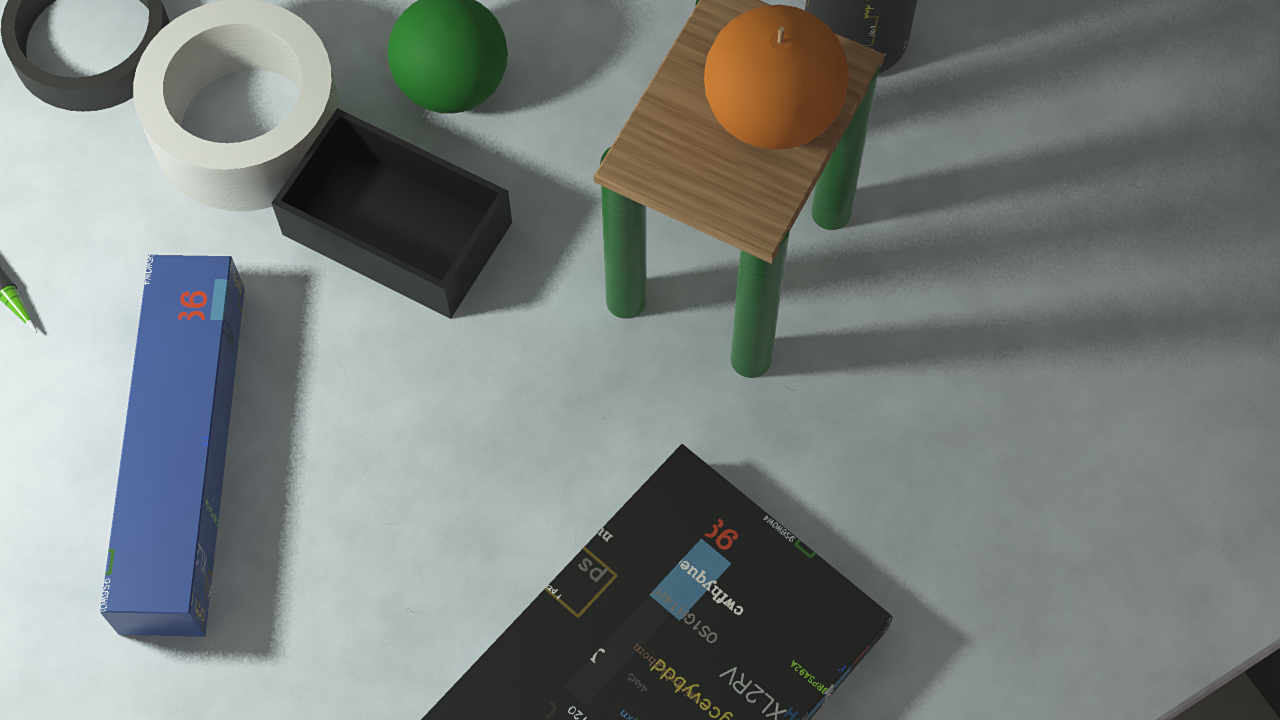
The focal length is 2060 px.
Measured from the camera, the box located at [174, 448] is 1046 mm away.
Relative to the camera, the spot at pixel [288, 93] sits at a depth of 1178 mm.
As far as I can tell, the tray located at [393, 212] is 1143 mm from the camera.
The ball located at [447, 54] is at a depth of 1116 mm.
Relative to the camera, the spot at pixel [932, 125] sits at a depth of 1168 mm.
The camera sees the spot at pixel [171, 136] at a depth of 1111 mm.
